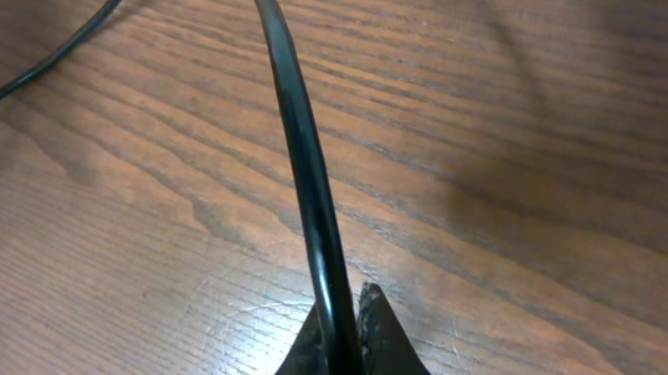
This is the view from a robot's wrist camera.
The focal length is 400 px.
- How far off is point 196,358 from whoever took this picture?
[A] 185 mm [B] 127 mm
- A
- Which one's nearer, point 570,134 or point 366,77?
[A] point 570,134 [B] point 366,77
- A
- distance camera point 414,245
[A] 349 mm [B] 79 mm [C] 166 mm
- C
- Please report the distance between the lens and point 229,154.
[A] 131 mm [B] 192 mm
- B
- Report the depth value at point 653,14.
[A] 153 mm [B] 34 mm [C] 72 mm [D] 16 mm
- A
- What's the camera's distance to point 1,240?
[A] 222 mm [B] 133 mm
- A
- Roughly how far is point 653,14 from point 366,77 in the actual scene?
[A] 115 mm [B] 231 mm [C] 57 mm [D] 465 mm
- A
